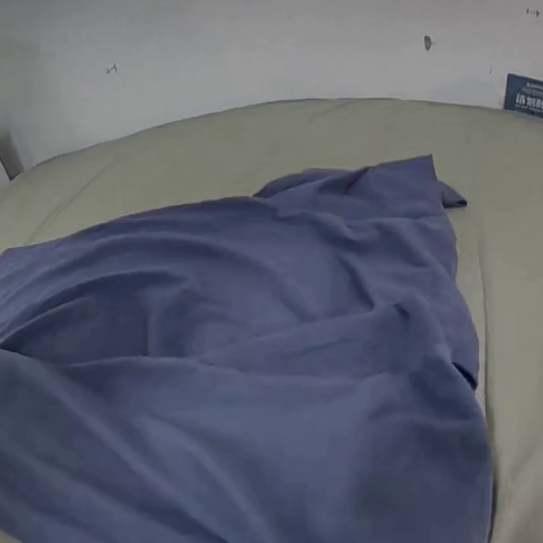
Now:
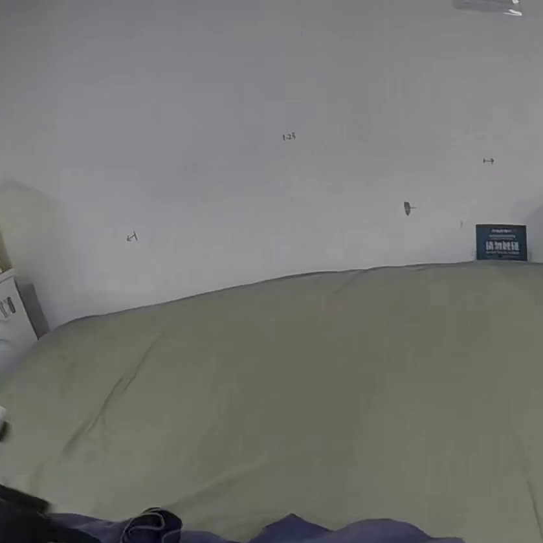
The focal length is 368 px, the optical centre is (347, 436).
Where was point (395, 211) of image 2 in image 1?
[413, 45]
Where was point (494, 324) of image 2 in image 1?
[498, 157]
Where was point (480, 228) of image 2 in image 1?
[512, 78]
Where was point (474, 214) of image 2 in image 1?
[507, 64]
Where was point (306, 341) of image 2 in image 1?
[263, 151]
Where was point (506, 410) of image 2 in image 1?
[483, 235]
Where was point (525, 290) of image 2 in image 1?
out of view
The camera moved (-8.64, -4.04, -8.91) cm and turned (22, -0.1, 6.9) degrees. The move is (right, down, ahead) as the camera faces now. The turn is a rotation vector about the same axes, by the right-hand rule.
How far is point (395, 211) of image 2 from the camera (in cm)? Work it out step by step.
Same point in image 1: (413, 45)
Lens distortion: too large to triangulate
Estimated depth ≈ 102.0 cm
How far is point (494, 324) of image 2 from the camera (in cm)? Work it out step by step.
Same point in image 1: (498, 157)
Lens distortion: too large to triangulate
Estimated depth ≈ 60.6 cm
